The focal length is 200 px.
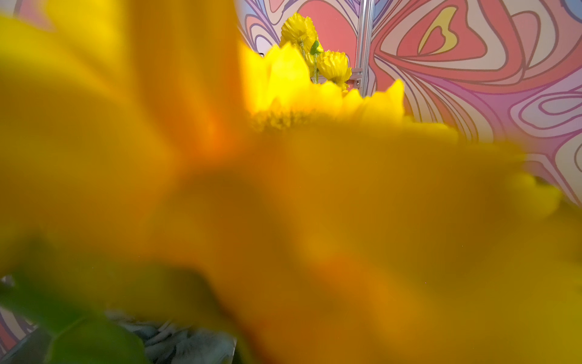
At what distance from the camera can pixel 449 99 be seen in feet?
1.86

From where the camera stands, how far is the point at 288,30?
298 millimetres

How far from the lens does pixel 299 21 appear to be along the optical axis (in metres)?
0.30

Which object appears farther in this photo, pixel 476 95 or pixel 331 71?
pixel 476 95

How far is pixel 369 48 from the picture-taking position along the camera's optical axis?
0.69m

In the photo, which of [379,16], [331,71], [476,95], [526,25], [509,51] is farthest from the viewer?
[379,16]

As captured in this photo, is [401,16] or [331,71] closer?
[331,71]

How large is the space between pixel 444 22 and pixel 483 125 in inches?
10.67

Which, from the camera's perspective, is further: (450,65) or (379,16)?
(379,16)

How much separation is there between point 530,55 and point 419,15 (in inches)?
10.58

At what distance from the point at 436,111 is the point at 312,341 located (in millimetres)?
721

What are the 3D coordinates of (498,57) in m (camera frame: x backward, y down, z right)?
(-0.472, -0.265, 0.480)

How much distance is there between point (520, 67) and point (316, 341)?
694 mm

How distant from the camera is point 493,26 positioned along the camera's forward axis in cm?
46.4

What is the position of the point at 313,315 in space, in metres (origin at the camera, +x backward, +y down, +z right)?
(-0.071, 0.045, 0.007)

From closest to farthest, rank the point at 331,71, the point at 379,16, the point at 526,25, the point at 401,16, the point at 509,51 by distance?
1. the point at 331,71
2. the point at 526,25
3. the point at 509,51
4. the point at 401,16
5. the point at 379,16

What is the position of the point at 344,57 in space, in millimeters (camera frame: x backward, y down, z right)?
(-269, -150, 69)

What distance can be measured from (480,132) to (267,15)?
2.022ft

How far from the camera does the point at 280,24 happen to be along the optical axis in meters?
0.52

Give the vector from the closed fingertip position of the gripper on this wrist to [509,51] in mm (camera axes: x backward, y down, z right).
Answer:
(-362, -320, 489)

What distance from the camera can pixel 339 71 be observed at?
0.28 meters

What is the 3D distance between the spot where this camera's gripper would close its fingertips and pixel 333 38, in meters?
0.71

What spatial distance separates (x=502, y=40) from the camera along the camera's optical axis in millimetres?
460

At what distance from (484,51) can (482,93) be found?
9.1 cm

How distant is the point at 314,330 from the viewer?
0.07 meters
